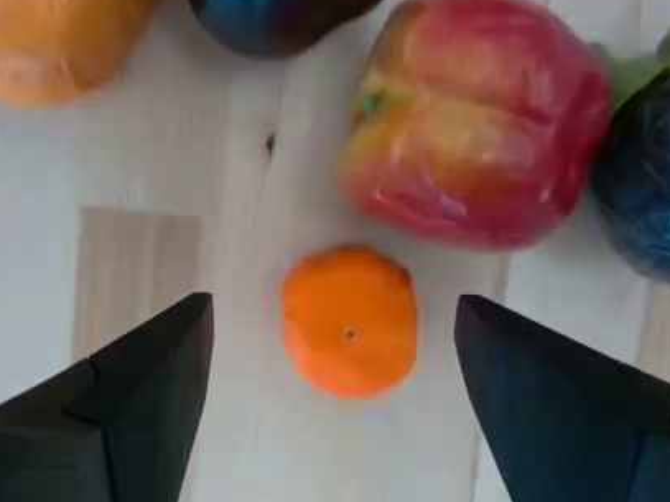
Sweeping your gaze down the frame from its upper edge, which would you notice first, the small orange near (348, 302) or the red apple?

the red apple

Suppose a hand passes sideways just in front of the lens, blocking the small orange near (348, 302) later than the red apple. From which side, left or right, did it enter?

right

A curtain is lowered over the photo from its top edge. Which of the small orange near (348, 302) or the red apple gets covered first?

the red apple

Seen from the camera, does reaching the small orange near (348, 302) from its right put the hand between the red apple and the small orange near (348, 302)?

yes

